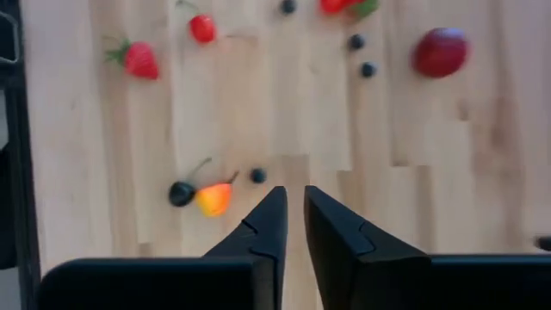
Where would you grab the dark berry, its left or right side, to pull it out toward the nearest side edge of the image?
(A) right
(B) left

B

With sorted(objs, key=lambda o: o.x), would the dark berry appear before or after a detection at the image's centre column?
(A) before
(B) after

A

